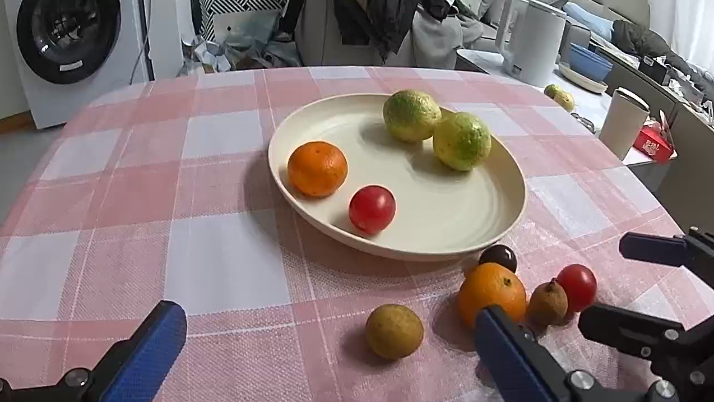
Could you estimate how far the small tan fruit located at (393, 331) is from the camera? Answer: 16.7 centimeters
Does the small tan fruit located at (393, 331) fit in 7 centimeters of space side to side? Answer: yep
